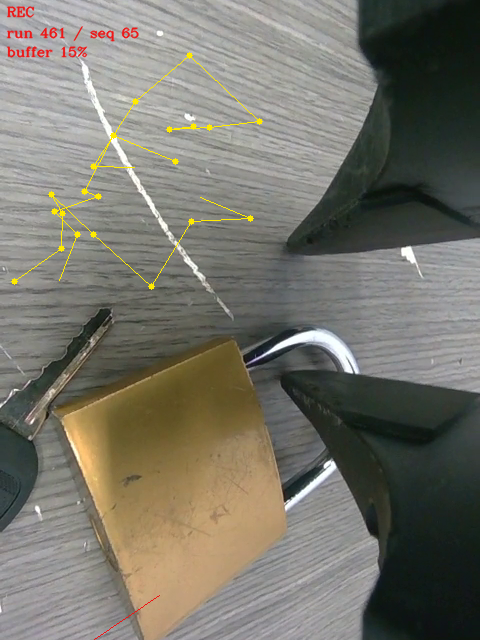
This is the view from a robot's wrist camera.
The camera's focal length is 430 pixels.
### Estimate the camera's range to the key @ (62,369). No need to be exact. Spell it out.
eleven centimetres

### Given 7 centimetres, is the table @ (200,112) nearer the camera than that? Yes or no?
no

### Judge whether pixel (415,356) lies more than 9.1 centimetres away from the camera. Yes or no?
yes

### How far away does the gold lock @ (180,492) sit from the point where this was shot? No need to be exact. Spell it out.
eleven centimetres

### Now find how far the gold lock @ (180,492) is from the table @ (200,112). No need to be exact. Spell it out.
eleven centimetres

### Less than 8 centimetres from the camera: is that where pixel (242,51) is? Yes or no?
no

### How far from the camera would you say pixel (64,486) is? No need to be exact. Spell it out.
eleven centimetres

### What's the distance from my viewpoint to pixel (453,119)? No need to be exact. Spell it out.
five centimetres

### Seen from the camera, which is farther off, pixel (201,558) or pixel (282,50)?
pixel (282,50)

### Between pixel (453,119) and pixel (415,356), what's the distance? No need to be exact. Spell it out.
sixteen centimetres

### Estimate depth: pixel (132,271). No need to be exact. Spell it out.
twelve centimetres

